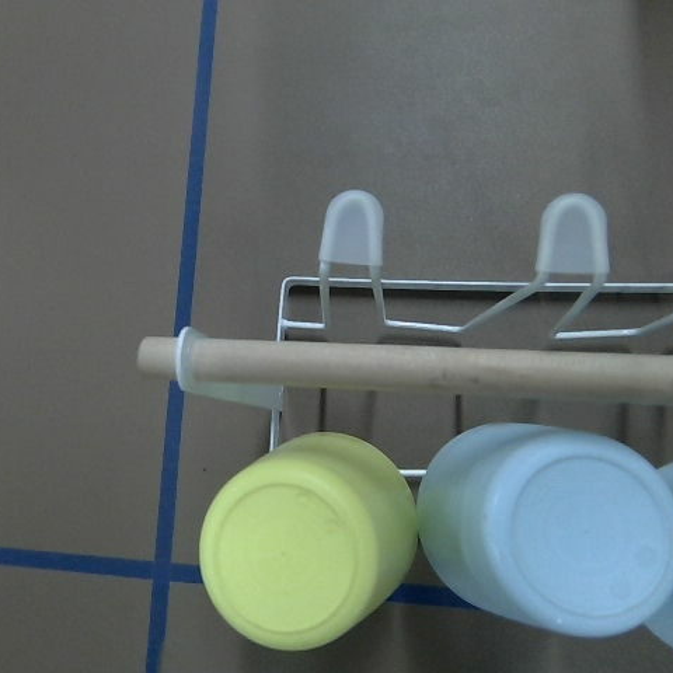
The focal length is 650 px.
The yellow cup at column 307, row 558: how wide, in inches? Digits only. 2.2
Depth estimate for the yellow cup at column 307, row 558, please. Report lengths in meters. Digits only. 0.195
